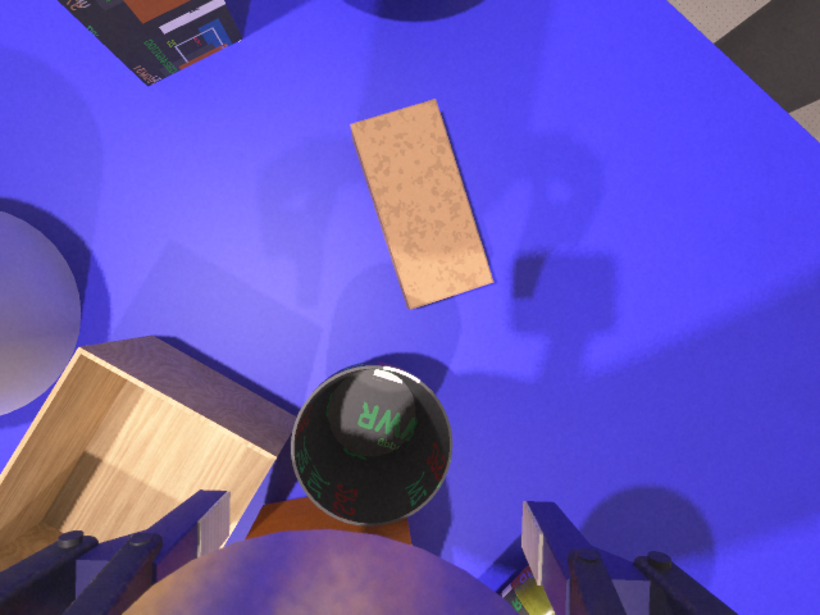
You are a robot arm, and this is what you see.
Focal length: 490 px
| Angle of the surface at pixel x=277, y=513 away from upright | 0 deg |
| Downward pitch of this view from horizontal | 85 deg |
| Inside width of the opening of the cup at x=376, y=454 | 5.4 cm |
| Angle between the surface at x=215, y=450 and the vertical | 90 deg |
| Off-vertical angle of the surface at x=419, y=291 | 90 deg |
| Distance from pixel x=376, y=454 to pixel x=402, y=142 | 13.7 cm |
